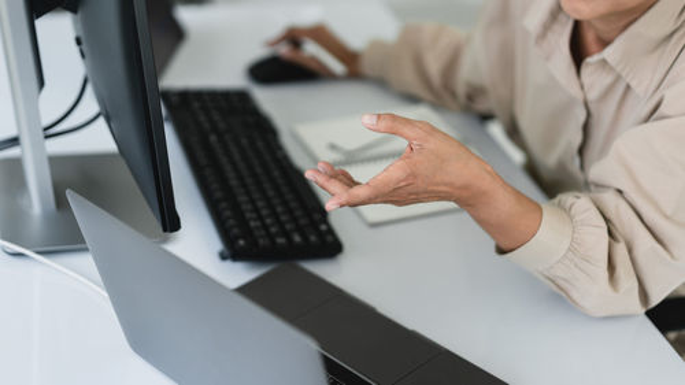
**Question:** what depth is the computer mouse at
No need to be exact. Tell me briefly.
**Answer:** I'd estimate 6 ft.

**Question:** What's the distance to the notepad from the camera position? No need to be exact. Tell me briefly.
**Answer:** Close to 5 ft.

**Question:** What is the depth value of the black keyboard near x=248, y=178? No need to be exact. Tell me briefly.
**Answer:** Approximately 5 ft.

